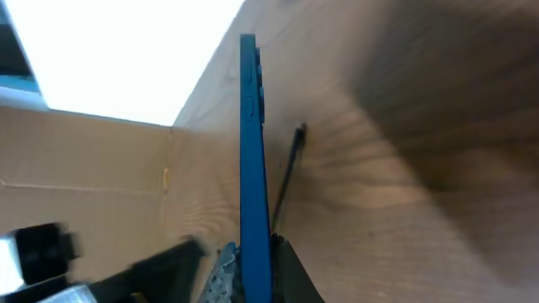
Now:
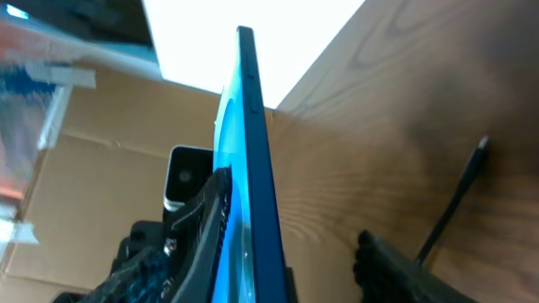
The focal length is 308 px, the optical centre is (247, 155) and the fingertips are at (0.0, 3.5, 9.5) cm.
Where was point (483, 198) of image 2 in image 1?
[303, 160]
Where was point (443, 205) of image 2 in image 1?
[286, 172]
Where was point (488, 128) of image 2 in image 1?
[301, 115]
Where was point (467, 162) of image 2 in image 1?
[292, 140]
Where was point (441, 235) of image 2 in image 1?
[288, 193]
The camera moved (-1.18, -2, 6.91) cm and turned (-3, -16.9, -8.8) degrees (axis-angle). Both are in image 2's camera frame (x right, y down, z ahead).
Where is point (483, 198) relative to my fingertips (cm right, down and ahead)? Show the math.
Same point in image 1: (303, 160)
Lens distortion: small
With the camera's turn undone = (303, 160) rotated by (3, 16.9, 8.8) degrees = (405, 160)
Shift in x = 405 - 483 = -78 px
Pixels from centre = 405 - 247 = 158 px
Depth = (focal length * move right - pixels from centre * move ahead) / shift = (308 * (-1.18) - 158 * 6.91) / (-78) = (-363.44 - 1091.78) / (-78) = -1455.22 / (-78) = 18.7 cm
Right of the camera = (x - centre x) * depth / focal length = (483 - 247) * 18.7 / 308 = 14.3 cm
Down from the camera = (y - centre y) * depth / focal length = (198 - 155) * 18.7 / 308 = 2.6 cm
From the fingertips = (right, down, depth) - fingertips = (14.3, 2.6, 18.7) - (0.0, 3.5, 9.5) = (14.3, -0.9, 9.2) cm
Is that point where the fingertips would close? no
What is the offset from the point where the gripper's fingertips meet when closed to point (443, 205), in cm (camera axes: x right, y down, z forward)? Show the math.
Same point in image 1: (286, 172)
Lens distortion: small
With the camera's turn undone = (286, 172) rotated by (3, 16.9, 8.8) degrees = (382, 170)
Shift in x = 382 - 443 = -61 px
Pixels from centre = 382 - 247 = 135 px
Depth = (focal length * move right - pixels from centre * move ahead) / shift = (308 * (-1.18) - 135 * 6.91) / (-61) = (-363.44 - 932.85) / (-61) = -1296.29 / (-61) = 21.3 cm
Right of the camera: about 13.7 cm
Down from the camera: about 3.5 cm
From the fingertips = (right, down, depth) - fingertips = (13.7, 3.5, 21.3) - (0.0, 3.5, 9.5) = (13.7, 0.0, 11.8) cm
Is that point where the fingertips would close? no
